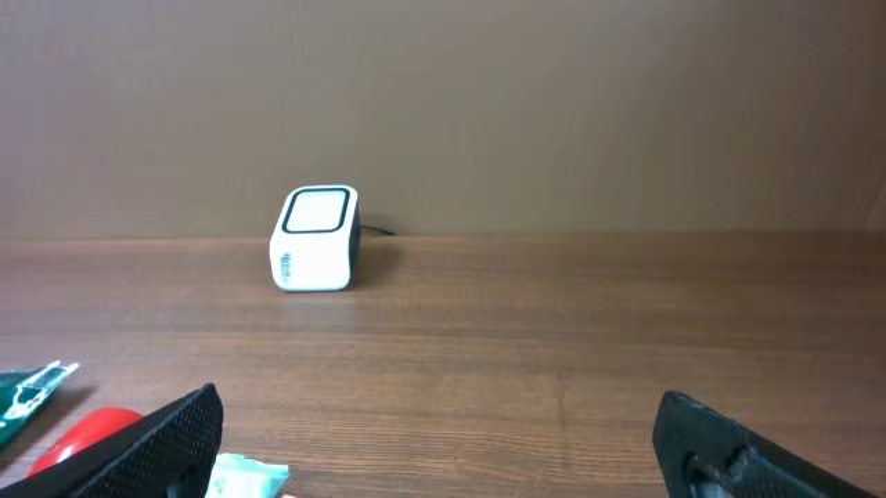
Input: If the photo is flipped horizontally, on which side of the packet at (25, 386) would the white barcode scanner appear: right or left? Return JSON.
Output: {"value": "left"}
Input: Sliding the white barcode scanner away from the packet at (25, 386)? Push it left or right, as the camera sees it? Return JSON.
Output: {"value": "right"}
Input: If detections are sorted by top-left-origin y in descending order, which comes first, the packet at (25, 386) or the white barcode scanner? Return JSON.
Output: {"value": "the packet"}
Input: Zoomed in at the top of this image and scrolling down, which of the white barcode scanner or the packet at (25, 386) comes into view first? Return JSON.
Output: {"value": "the white barcode scanner"}
